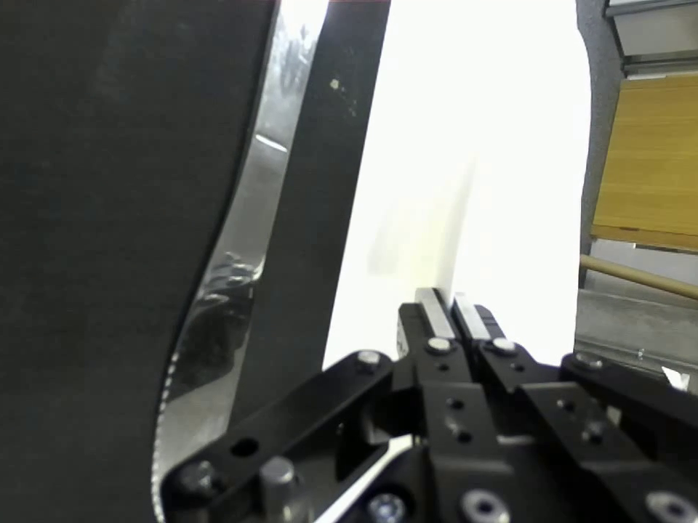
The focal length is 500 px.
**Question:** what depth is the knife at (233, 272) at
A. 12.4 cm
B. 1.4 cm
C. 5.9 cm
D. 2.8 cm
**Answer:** A

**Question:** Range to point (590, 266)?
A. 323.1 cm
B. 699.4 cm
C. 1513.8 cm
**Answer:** A

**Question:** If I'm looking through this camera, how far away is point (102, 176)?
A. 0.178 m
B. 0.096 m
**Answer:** B

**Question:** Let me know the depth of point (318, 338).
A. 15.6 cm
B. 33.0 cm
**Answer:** A

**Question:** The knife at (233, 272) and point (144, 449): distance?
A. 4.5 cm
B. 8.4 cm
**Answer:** A

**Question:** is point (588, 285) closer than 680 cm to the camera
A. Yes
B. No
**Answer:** A

